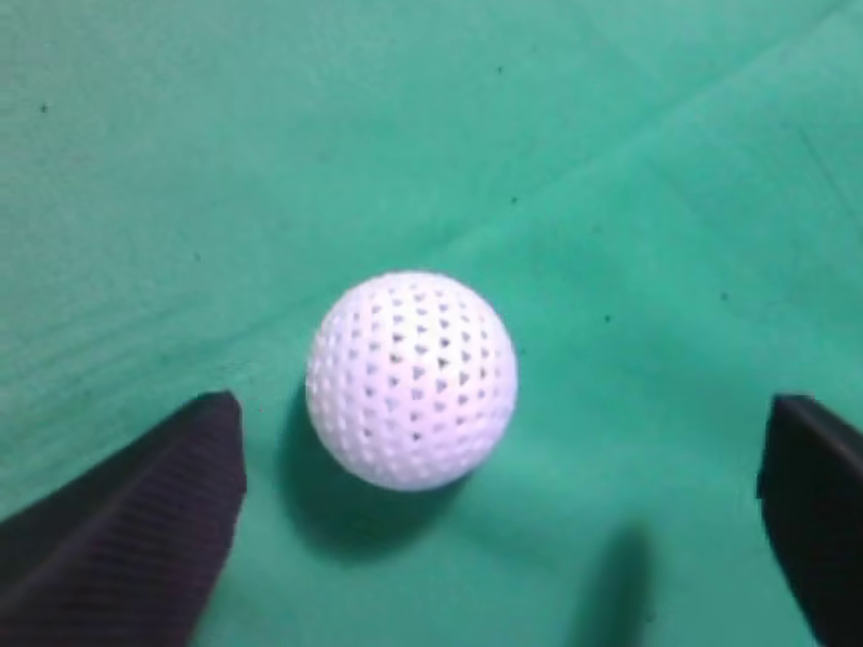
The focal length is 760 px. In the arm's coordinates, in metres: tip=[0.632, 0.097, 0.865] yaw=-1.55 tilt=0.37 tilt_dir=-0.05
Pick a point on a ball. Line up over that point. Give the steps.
Ball: pixel (412, 380)
Where the gripper would land: (498, 392)
Gap right in the image ≈ -0.016 m
Gap up in the image ≈ 0.009 m
Image right, in the arm's axes = (cos(yaw), sin(yaw)) = (cos(-1.55), sin(-1.55)) = (0.021, -1.000)
Image up, in the arm's axes = (-sin(yaw), cos(yaw)) = (1.000, 0.021)
Move = gap right · image right + gap up · image up = -0.016 · (0.021, -1.000) + 0.009 · (1.000, 0.021) = (0.009, 0.016) m
New position = tip + move = (0.632, 0.097) + (0.009, 0.016) = (0.641, 0.113) m
Length of the move = √(0.009² + 0.016²) = 0.018 m
Lined up before moving (within 0.02 m)? 0.018 < 0.02, so yes
